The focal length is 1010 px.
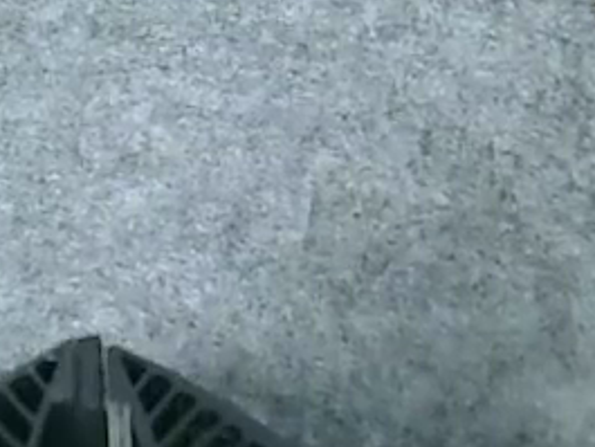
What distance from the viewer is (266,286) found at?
19.5 centimetres

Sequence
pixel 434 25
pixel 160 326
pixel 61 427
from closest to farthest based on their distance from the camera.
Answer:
1. pixel 61 427
2. pixel 160 326
3. pixel 434 25

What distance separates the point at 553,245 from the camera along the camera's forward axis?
0.692 ft

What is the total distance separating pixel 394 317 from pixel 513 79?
6.5 cm

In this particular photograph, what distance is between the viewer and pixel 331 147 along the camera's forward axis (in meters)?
0.21

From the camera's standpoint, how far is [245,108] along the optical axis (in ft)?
0.70

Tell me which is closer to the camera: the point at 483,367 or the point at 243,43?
the point at 483,367

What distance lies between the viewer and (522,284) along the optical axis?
0.674ft

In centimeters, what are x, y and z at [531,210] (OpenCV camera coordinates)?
(4.7, -0.3, 21.4)

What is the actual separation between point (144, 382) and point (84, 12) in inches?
4.73

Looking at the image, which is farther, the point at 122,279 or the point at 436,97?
the point at 436,97

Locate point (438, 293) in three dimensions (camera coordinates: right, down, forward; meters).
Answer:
(0.027, 0.013, 0.201)

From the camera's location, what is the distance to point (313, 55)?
223 mm

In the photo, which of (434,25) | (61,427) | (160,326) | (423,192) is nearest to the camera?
(61,427)

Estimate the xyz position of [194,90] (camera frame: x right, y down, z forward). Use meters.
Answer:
(-0.022, -0.028, 0.213)

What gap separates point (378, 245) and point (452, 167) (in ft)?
0.08

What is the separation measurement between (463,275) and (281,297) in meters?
0.04

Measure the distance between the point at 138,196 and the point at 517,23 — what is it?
0.320 feet

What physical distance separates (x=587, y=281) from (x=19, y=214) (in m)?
0.11

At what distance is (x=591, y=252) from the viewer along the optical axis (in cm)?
21.2

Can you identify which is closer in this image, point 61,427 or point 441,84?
point 61,427

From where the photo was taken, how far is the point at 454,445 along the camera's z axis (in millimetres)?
188

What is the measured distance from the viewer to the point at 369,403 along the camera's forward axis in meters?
0.19
